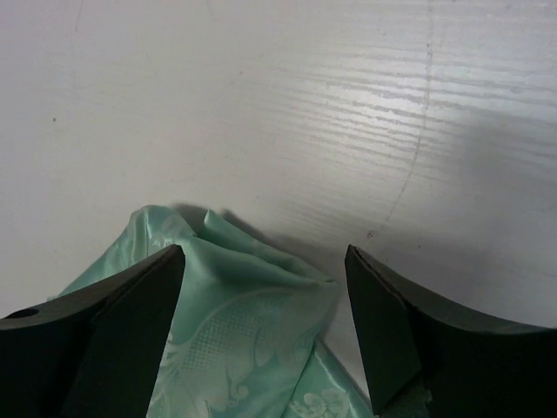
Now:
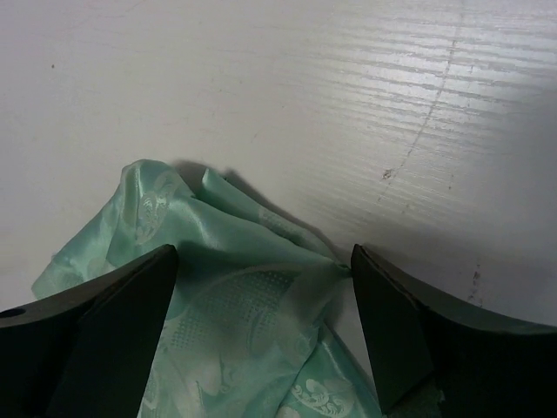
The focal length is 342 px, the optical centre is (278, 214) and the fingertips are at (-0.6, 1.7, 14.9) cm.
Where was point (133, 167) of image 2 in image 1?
[142, 212]
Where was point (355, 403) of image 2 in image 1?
[349, 408]
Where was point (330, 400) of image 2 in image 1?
[327, 409]
